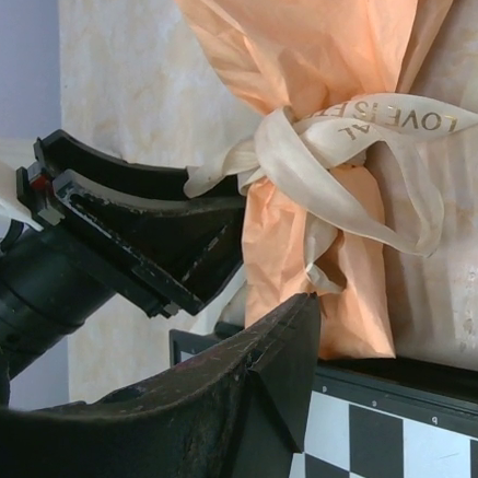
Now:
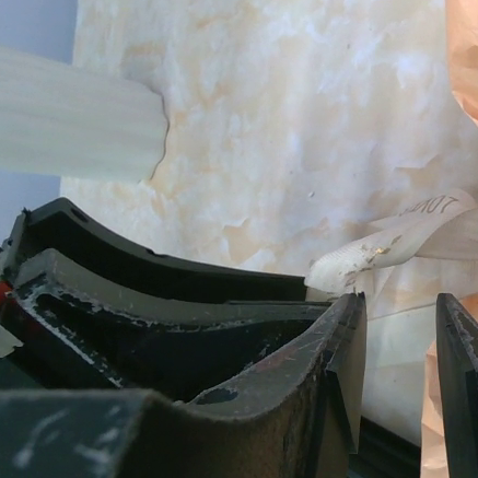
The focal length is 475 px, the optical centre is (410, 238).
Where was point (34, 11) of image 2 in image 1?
[31, 118]
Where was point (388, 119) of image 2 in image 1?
[244, 123]
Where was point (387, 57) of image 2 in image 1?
hidden
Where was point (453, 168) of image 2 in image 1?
hidden
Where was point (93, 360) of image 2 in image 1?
moved
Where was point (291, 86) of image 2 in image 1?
[191, 120]
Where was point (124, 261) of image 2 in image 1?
moved
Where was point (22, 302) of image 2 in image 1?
moved
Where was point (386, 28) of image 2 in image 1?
hidden
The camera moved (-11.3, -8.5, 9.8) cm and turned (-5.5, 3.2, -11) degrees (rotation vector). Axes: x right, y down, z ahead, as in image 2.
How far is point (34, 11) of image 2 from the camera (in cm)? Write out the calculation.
In image 1: (31, 118)
Lens distortion: too large to triangulate
Depth ~ 49.6 cm
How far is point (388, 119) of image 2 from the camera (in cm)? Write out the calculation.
In image 1: (244, 123)
Lens distortion: small
With the camera's turn undone = (244, 123) rotated by (5.5, -3.2, 11) degrees = (239, 37)
Parallax in x = 239 - 388 = -149 px
Pixels from centre = 239 - 410 = -171 px
Depth = (focal length * move right - pixels from centre * move ahead) / parallax = (475 * (-11.3) - (-171) * 9.8) / (-149) = (-5367.5 - (-1675.8)) / (-149) = -3691.7 / (-149) = 24.8 cm
